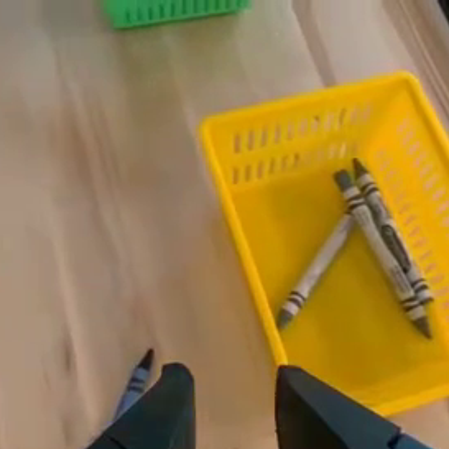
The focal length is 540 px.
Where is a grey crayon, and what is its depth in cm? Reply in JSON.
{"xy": [415, 310], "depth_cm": 27.6}
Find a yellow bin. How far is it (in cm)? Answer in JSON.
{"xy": [278, 142], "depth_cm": 27.6}
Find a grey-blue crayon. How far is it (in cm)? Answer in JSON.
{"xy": [137, 377], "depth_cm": 26.9}
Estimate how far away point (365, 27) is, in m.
0.344
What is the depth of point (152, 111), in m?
0.322
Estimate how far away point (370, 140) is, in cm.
29.2
